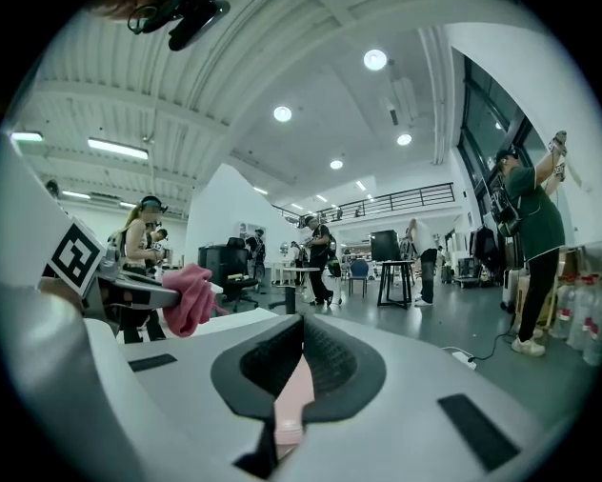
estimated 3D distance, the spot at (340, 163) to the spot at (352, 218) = 2.26 m.
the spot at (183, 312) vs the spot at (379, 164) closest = The spot at (183, 312).
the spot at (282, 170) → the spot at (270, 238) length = 3.45 m.
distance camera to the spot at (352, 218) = 5.51 m.
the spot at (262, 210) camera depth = 4.25 m.
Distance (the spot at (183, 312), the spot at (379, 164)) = 6.45 m.
